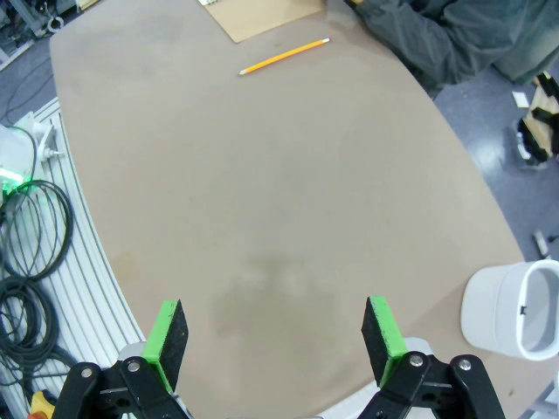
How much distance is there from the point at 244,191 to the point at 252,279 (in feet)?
0.410

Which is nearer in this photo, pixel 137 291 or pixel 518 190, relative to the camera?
pixel 137 291

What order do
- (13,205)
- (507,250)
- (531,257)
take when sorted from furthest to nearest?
(531,257) → (13,205) → (507,250)

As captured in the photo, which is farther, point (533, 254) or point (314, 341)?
point (533, 254)

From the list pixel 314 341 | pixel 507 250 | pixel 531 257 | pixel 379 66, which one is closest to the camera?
pixel 314 341

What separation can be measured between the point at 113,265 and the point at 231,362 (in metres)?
0.222

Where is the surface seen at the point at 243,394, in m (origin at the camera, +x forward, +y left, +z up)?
(0.393, 0.051, -0.247)

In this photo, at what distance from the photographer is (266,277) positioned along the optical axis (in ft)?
1.403

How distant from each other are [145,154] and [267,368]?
366 millimetres

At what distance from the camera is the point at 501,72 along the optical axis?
1576mm

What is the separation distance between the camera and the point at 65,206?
56.8cm

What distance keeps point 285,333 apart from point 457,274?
0.278 metres

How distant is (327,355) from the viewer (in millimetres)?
408

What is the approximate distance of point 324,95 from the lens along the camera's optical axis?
0.486 meters

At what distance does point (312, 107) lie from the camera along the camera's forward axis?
0.480 metres

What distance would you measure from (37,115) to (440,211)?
0.932 m

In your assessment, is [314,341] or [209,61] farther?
[209,61]

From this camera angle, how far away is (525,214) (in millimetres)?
1399

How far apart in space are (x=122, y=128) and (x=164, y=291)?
0.896ft

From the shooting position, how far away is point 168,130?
466mm

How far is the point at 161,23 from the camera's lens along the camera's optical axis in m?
0.513

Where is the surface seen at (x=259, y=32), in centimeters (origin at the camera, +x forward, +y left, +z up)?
(50.9, 3.7, 33.5)

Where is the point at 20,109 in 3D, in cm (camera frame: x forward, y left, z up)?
(142.5, 163.2, 67.7)
